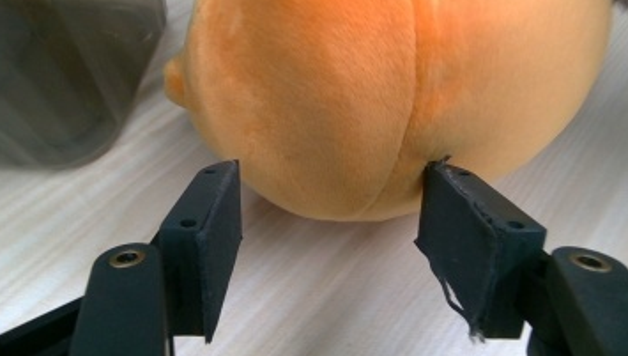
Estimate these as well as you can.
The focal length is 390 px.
1. Now find how far the surface at column 119, row 293 is from the surface at column 220, row 131. Round it.
5 centimeters.
2. Tell me if the surface at column 119, row 293 is beyond 4 centimeters from the camera. True or false?
True.
3. What's the z-distance of the surface at column 266, row 13 from the camera? Round it.
10 centimeters.
4. Check if the surface at column 220, row 131 is closer to camera than the surface at column 91, row 73. True or false?
True.
5. From the viewpoint of this shot, is the surface at column 552, row 301 under 4 centimeters away? True or false?
False.
6. Kindly provide the distance between the surface at column 545, row 59 and the surface at column 552, row 301. Round it.
7 centimeters.
